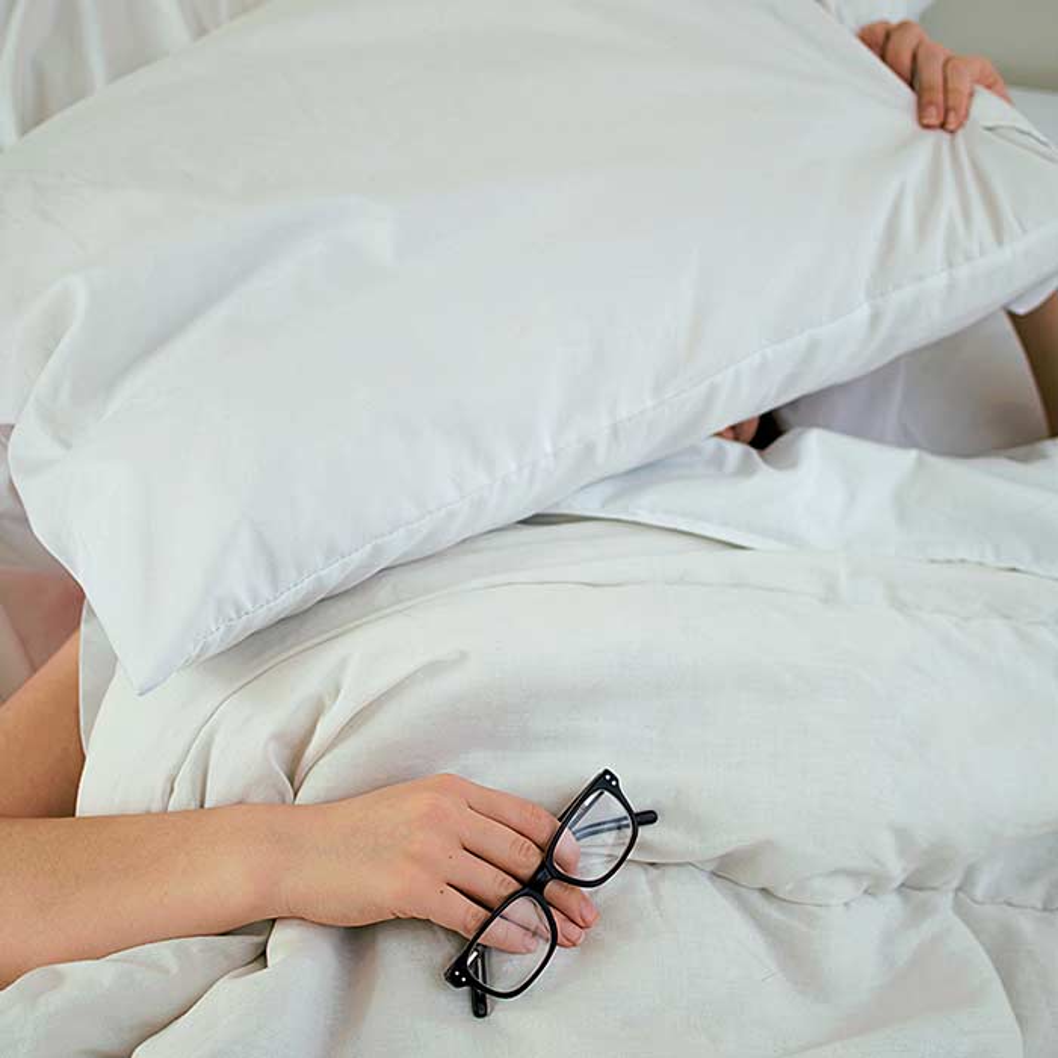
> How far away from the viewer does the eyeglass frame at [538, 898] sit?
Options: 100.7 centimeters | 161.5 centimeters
100.7 centimeters
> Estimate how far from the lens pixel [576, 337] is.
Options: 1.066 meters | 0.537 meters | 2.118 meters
1.066 meters
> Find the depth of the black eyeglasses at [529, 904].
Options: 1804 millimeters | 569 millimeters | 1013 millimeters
1013 millimeters
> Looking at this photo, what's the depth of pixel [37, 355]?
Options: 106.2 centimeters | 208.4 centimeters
106.2 centimeters
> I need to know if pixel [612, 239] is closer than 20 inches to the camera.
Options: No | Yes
No
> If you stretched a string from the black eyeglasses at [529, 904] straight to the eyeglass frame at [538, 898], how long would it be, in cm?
0.9 centimeters
